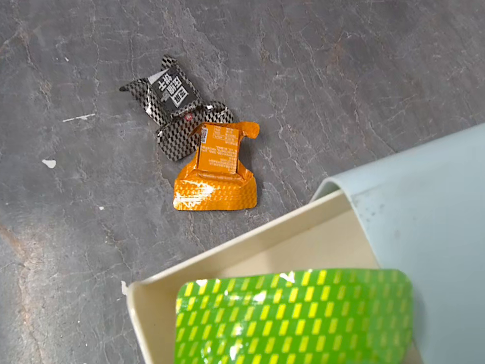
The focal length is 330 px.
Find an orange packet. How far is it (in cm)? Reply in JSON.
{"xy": [213, 184], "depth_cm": 27.2}
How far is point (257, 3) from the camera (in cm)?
36.0
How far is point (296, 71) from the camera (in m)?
0.341
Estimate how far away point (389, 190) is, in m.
0.121
